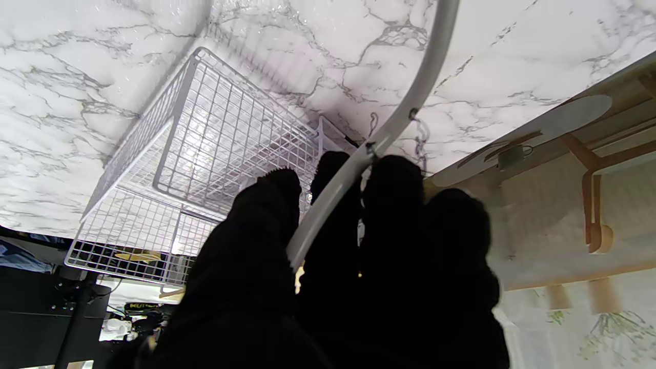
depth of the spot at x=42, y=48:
26.5cm.
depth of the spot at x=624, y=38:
25.1cm.
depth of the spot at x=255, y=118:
34.8cm.
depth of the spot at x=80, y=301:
101.6cm.
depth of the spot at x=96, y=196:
37.3cm.
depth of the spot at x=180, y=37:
25.7cm.
